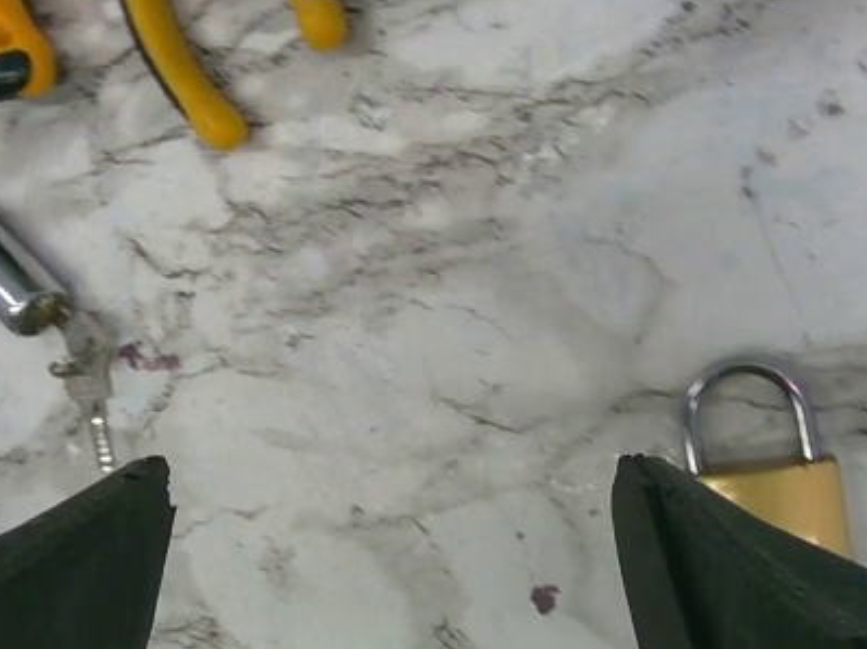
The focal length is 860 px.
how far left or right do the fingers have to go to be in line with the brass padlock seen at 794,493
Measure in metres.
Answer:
Best guess: 0.089 metres right.
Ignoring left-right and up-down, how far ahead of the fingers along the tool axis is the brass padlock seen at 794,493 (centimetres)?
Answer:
2.1 centimetres more.
